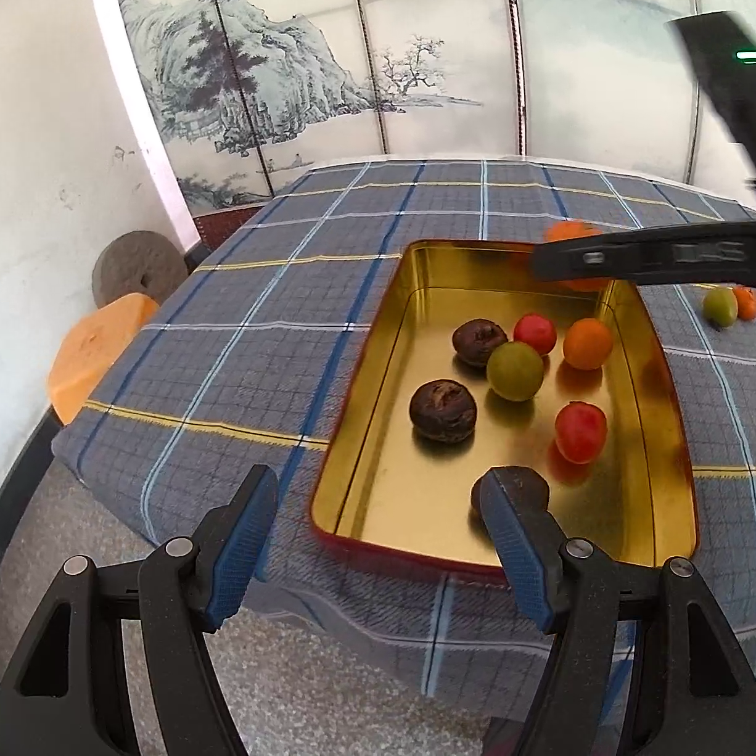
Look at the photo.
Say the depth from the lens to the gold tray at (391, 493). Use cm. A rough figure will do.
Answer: 20 cm.
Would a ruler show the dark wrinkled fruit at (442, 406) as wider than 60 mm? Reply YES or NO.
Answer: NO.
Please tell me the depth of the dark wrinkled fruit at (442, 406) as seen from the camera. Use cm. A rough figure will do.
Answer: 21 cm.
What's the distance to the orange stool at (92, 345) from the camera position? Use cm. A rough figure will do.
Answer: 68 cm.
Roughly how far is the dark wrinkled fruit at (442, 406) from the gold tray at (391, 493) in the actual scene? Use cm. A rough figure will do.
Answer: 6 cm.
